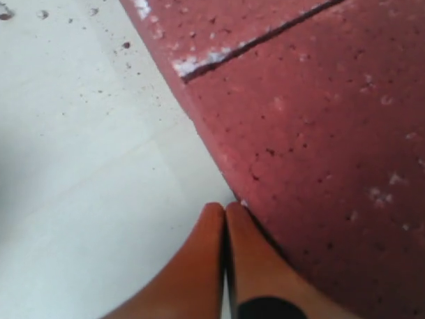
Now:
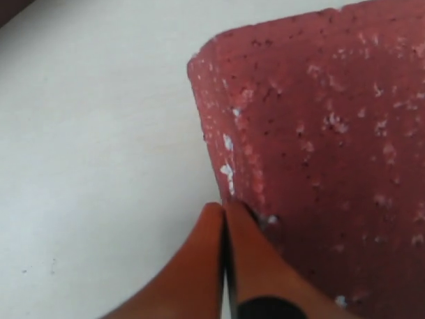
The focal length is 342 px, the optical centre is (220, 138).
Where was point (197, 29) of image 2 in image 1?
out of view
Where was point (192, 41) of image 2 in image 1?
out of view
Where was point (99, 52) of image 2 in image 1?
out of view
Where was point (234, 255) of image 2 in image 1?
on the gripper
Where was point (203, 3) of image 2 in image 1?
out of view
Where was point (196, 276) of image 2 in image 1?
on the gripper
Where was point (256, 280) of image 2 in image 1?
on the gripper
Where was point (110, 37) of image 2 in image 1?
out of view
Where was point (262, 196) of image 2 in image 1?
moved
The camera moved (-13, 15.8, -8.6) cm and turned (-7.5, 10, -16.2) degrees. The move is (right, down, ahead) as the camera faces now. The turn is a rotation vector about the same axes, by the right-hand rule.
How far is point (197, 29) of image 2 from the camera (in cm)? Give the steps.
In image 1: out of view, so can't triangulate
Depth: about 19.0 cm
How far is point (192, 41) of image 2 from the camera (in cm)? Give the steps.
In image 1: out of view, so can't triangulate
Depth: about 18.9 cm
